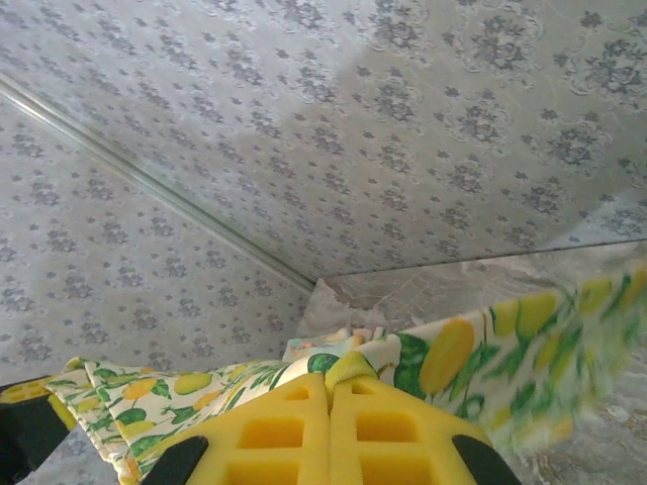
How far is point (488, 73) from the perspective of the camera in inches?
13.19

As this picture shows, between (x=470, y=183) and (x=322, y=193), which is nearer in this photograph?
(x=470, y=183)

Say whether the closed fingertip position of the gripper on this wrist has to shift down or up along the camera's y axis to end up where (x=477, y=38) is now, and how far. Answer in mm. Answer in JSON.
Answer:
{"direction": "up", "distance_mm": 199}

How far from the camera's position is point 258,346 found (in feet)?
2.90

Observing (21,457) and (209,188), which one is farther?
(209,188)

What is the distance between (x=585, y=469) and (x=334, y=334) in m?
0.45

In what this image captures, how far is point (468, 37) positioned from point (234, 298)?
69.5 cm

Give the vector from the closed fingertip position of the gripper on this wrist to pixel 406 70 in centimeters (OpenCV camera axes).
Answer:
(7.5, -19.5, 27.0)

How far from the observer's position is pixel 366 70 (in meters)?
0.38

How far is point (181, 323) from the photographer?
79.2 cm

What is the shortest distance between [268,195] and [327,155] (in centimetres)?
19.3

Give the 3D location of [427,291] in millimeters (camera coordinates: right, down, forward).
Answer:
(167, 79, 643)

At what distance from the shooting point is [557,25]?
0.931ft

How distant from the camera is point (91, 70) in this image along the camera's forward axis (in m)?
0.55

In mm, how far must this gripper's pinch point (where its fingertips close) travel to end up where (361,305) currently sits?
669

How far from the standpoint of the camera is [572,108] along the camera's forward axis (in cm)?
33.4

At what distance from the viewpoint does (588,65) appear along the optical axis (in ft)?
0.98

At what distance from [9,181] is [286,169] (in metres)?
0.48

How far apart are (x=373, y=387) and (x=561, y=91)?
34.4cm

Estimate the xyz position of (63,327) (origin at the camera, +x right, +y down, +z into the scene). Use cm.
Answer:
(-45.1, 14.6, 67.4)

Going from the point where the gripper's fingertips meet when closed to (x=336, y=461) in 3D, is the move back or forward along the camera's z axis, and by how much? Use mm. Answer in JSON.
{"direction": "back", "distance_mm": 36}

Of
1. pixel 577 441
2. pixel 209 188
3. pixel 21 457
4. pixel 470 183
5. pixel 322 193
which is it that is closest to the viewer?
pixel 21 457

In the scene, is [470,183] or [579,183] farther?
[470,183]

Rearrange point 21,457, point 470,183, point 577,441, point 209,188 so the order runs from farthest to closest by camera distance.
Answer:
point 209,188 > point 470,183 > point 577,441 > point 21,457

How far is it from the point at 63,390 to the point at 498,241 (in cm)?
51.9

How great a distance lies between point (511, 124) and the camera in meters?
0.37

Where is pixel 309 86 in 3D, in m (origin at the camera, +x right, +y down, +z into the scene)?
(-0.016, -0.169, 0.425)
